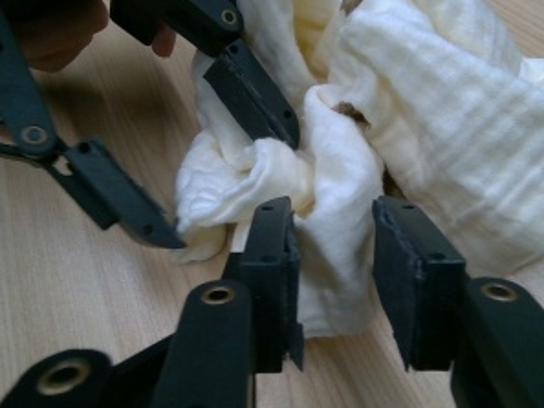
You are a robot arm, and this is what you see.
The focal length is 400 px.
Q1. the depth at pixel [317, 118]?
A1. Approx. 10.3 centimeters.

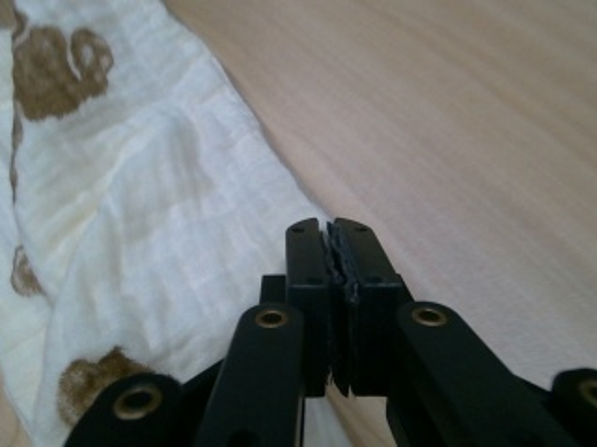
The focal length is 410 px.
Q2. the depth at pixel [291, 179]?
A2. Approx. 13.6 centimeters.

